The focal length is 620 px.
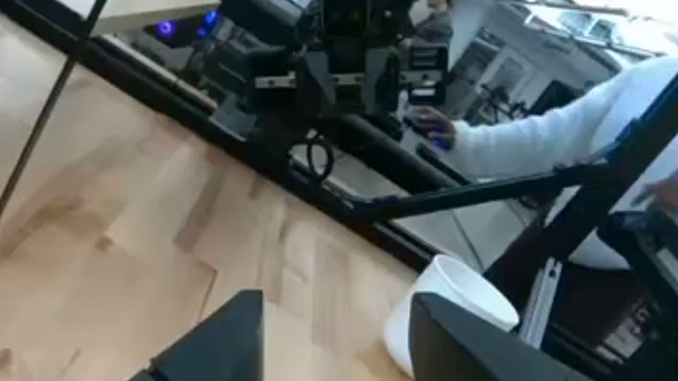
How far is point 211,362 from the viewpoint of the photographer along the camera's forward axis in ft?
0.244

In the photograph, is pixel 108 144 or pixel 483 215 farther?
pixel 483 215

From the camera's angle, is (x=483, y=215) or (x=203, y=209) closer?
(x=203, y=209)

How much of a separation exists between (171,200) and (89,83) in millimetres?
236

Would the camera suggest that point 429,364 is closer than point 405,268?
Yes

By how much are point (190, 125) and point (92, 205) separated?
0.320 meters

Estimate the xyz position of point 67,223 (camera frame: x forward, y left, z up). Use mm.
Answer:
(440, 200, -24)

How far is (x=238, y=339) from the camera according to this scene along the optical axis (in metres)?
0.083

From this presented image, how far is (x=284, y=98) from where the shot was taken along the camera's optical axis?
2.494 ft

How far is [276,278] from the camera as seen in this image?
570 mm

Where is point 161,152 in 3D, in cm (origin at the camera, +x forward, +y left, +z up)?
(66.5, 19.5, 4.2)

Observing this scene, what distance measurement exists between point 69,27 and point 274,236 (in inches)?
14.57

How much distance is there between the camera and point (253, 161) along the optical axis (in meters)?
0.817

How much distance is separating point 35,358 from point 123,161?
305mm

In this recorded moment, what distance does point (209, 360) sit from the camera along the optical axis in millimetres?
75

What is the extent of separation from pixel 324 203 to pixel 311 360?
1.183ft

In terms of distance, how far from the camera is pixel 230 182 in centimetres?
71.1

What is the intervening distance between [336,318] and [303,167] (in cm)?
30.0

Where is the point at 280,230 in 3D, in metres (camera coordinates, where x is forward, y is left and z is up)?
(0.680, 0.066, -0.045)

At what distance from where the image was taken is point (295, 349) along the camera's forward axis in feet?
1.577

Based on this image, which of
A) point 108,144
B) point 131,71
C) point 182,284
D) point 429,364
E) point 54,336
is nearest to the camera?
point 429,364

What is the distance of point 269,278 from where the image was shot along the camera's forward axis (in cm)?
55.8

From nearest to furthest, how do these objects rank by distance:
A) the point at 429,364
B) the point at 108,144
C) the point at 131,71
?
the point at 429,364
the point at 108,144
the point at 131,71
